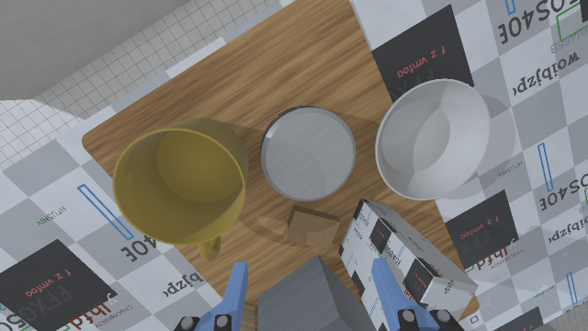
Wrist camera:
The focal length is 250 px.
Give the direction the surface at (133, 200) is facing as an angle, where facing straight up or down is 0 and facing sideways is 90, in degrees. About 90°.
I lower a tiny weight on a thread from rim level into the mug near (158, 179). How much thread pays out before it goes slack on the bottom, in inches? About 3 inches.
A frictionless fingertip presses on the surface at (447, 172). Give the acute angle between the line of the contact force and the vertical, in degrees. About 55°.
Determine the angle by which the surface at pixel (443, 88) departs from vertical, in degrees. About 32°.
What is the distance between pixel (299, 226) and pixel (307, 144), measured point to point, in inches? About 4 inches.
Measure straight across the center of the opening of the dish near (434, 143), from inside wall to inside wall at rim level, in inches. About 4 inches.
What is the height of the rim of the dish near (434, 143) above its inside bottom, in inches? About 1 inch.
